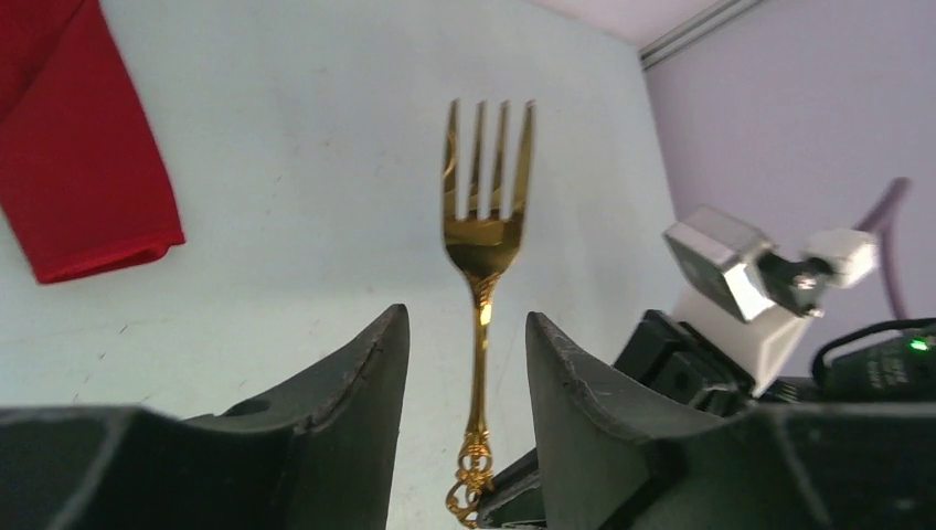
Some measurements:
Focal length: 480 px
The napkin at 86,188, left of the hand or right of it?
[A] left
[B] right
A
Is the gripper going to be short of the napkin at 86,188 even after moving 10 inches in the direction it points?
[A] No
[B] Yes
A
